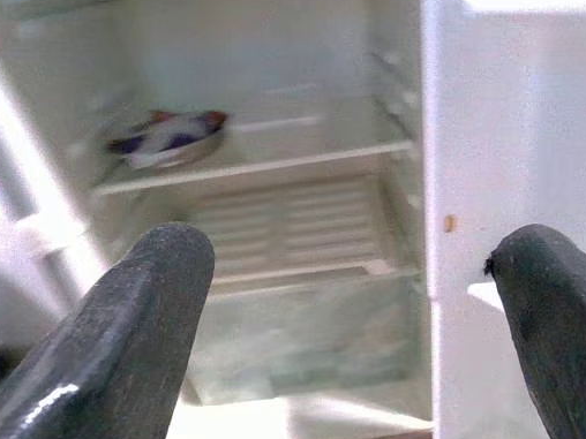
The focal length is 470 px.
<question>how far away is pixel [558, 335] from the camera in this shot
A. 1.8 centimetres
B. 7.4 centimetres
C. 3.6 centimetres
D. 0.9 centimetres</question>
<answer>B</answer>
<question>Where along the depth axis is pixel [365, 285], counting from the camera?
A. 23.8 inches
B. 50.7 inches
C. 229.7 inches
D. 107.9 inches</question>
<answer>A</answer>
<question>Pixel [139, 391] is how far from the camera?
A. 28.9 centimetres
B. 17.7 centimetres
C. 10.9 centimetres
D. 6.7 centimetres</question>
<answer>D</answer>
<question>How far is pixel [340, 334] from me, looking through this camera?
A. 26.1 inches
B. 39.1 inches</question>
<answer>A</answer>
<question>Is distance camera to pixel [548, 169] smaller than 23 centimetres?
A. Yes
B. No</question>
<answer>B</answer>
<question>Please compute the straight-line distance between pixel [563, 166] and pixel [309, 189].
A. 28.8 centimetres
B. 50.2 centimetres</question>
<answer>B</answer>
